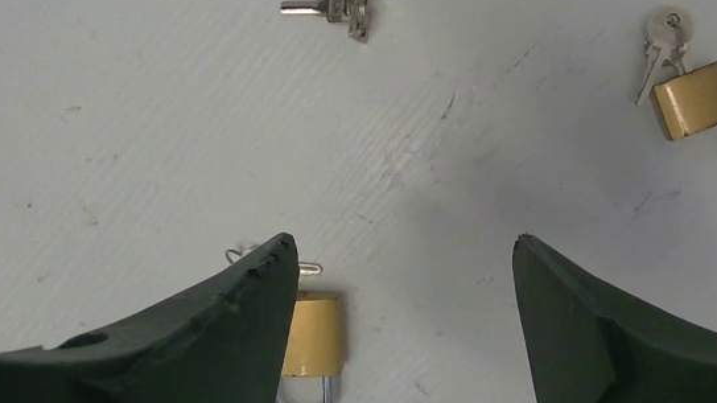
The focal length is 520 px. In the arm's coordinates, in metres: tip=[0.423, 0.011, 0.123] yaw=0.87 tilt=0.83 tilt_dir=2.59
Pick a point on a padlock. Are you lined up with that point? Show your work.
Padlock: pixel (697, 102)
Where the gripper would land if lowered straight down: (442, 208)
Gap right in the image ≈ 0.111 m
Gap up in the image ≈ 0.050 m
Image right, in the arm's axes = (cos(yaw), sin(yaw)) = (cos(0.87), sin(0.87)) = (0.645, 0.764)
Image up, in the arm's axes = (-sin(yaw), cos(yaw)) = (-0.764, 0.645)
Move = gap right * image right + gap up * image up = 0.111 * (0.645, 0.764) + 0.050 * (-0.764, 0.645) = (0.033, 0.117) m
Goal = tip + move = (0.423, 0.011) + (0.033, 0.117) = (0.456, 0.128) m
Length of the move = sqrt(0.033^2 + 0.117^2) = 0.122 m
Lined up (within 0.02 m)? 0.122 >= 0.02, so no
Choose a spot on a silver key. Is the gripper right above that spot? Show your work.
Silver key: pixel (668, 25)
Where the gripper would land if lowered straight down: (442, 208)
Gap right in the image ≈ 0.100 m
Gap up in the image ≈ 0.084 m
Image right, in the arm's axes = (cos(yaw), sin(yaw)) = (cos(0.87), sin(0.87)) = (0.645, 0.764)
Image up, in the arm's axes = (-sin(yaw), cos(yaw)) = (-0.764, 0.645)
Move = gap right * image right + gap up * image up = 0.100 * (0.645, 0.764) + 0.084 * (-0.764, 0.645) = (0.000, 0.131) m
Goal = tip + move = (0.423, 0.011) + (0.000, 0.131) = (0.423, 0.142) m
Length of the move = sqrt(0.000^2 + 0.131^2) = 0.131 m
Lined up (within 0.02 m)? 0.131 >= 0.02, so no
